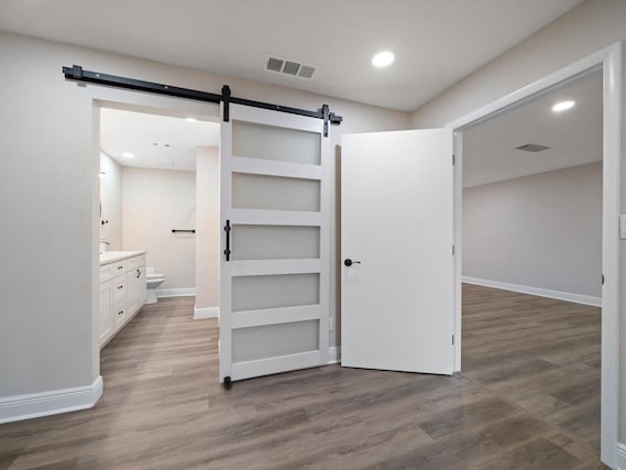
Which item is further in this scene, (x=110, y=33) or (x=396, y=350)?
(x=396, y=350)

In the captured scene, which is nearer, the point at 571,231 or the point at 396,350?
the point at 396,350

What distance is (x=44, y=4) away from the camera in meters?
1.48

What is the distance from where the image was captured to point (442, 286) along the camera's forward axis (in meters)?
2.27

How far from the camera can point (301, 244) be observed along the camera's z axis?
94.0 inches

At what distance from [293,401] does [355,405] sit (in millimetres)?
451

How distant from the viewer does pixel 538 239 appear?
18.1 feet

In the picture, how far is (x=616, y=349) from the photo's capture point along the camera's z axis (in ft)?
4.44

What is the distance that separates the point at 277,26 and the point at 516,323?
4.54 metres

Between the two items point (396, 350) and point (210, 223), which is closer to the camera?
point (396, 350)

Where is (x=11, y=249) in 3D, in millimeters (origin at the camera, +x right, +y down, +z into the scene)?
(-2006, 96, 1671)

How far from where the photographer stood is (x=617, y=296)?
1354 millimetres

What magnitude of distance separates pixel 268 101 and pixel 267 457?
2562 mm

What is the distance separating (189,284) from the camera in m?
5.29

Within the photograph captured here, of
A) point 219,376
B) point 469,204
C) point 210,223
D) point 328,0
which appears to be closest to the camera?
point 328,0

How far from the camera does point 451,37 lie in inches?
70.0

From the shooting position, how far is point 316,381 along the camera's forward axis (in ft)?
7.02

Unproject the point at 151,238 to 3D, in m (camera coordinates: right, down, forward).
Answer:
(-3.27, 0.07, 5.12)

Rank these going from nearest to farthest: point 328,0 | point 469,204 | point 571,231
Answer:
point 328,0, point 571,231, point 469,204

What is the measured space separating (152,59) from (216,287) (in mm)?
2894

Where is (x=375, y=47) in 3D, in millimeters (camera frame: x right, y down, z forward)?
(453, -1359, 1871)

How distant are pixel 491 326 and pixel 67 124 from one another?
4.98m

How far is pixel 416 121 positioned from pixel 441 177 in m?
0.88
